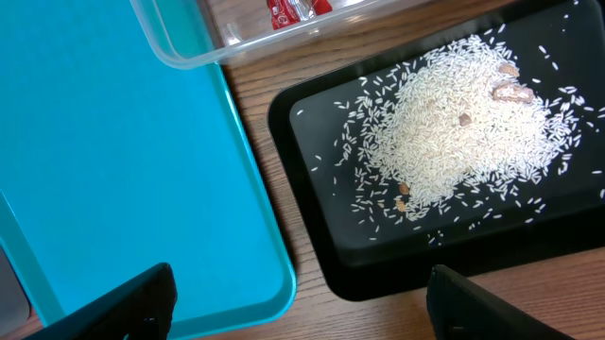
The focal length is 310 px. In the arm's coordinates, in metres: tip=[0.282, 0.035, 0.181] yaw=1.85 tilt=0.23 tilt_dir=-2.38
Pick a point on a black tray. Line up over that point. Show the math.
Black tray: at (379, 267)
Where the gripper would land: (323, 161)
Offset right in the image ≈ 0.056 m
Offset up in the image ≈ -0.100 m
Image right, in the arm's axes = (cos(yaw), sin(yaw)) = (cos(1.85), sin(1.85)) = (-0.276, 0.961)
Image up, in the arm's axes = (-sin(yaw), cos(yaw)) = (-0.961, -0.276)
Move = offset right × image right + offset up × image up = 0.056 × (-0.276, 0.961) + (-0.100) × (-0.961, -0.276) = (0.081, 0.081) m
Target = tip + move = (0.282, 0.035) + (0.081, 0.081) = (0.363, 0.116) m
Length of the move = √(0.081² + 0.081²) = 0.115 m
Lined up already (within 0.02 m)? 0.115 ≥ 0.02, so no
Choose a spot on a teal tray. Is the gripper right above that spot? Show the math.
Teal tray: at (133, 189)
Where the gripper would land: (323, 161)
Offset right in the image ≈ -0.190 m
Offset up in the image ≈ -0.035 m
Image right, in the arm's axes = (cos(yaw), sin(yaw)) = (cos(1.85), sin(1.85)) = (-0.276, 0.961)
Image up, in the arm's axes = (-sin(yaw), cos(yaw)) = (-0.961, -0.276)
Move = offset right × image right + offset up × image up = -0.190 × (-0.276, 0.961) + (-0.035) × (-0.961, -0.276) = (0.086, -0.173) m
Target = tip + move = (0.282, 0.035) + (0.086, -0.173) = (0.368, -0.138) m
Length of the move = √(0.086² + (-0.173)²) = 0.193 m
Lined up (within 0.02 m)? 0.193 ≥ 0.02, so no
